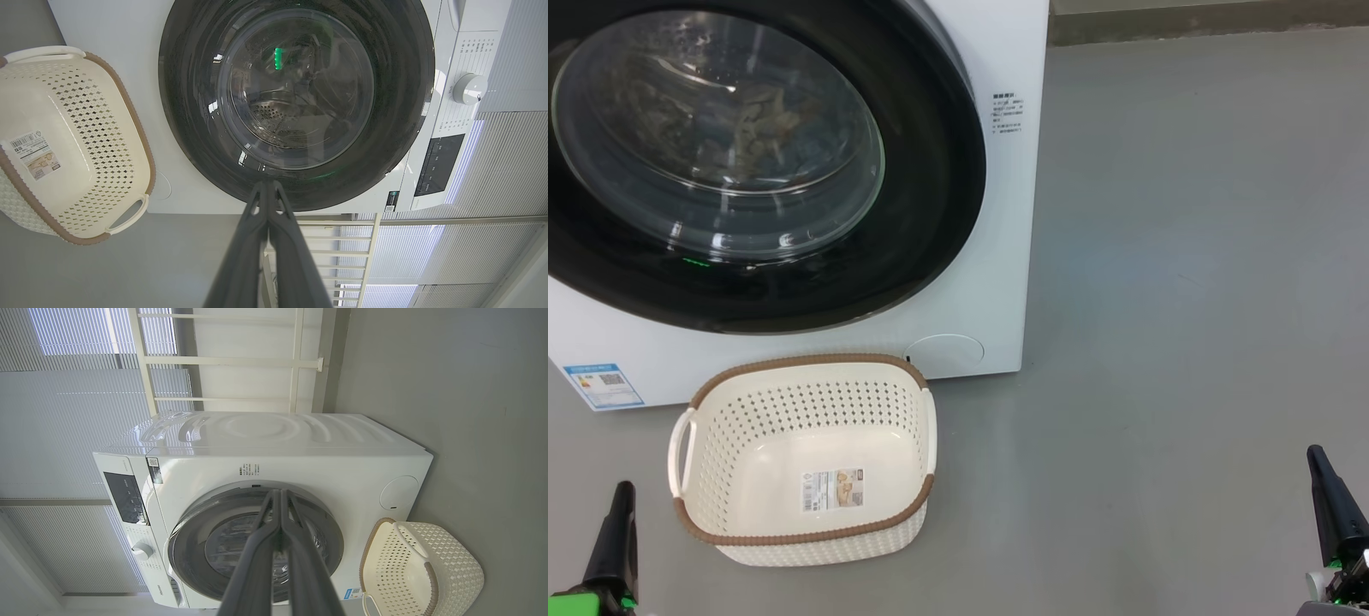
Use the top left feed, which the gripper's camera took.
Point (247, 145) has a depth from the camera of 44.8cm.
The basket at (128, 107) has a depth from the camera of 39.9cm.
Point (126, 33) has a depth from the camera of 35.3cm.
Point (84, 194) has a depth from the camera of 41.1cm.
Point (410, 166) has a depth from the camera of 42.1cm.
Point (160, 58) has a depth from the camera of 33.6cm.
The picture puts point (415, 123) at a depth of 33.9cm.
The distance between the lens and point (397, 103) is 33.7cm.
